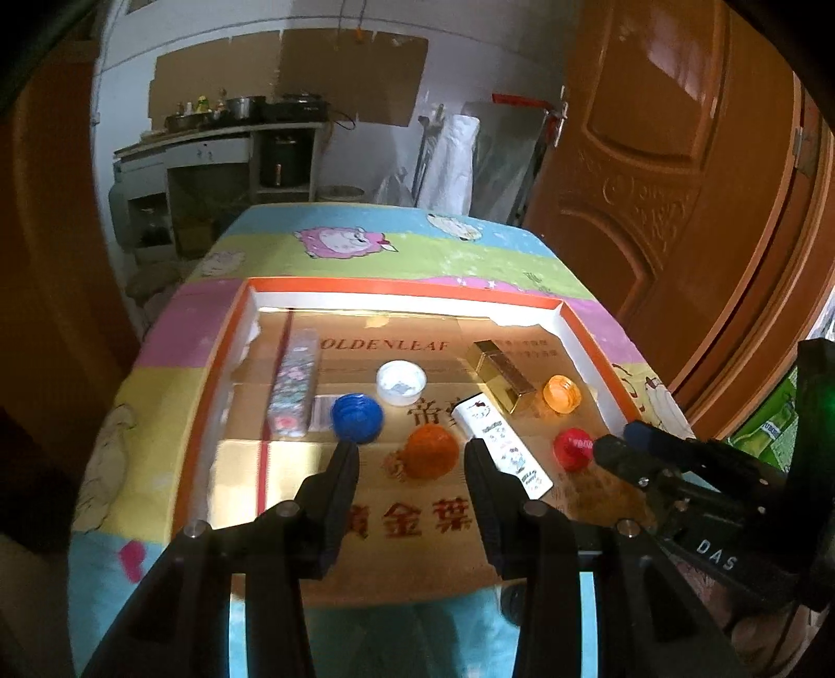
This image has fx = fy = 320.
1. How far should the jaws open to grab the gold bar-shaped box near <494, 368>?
1.0 inches
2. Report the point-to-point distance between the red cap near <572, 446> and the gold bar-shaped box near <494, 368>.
3.1 inches
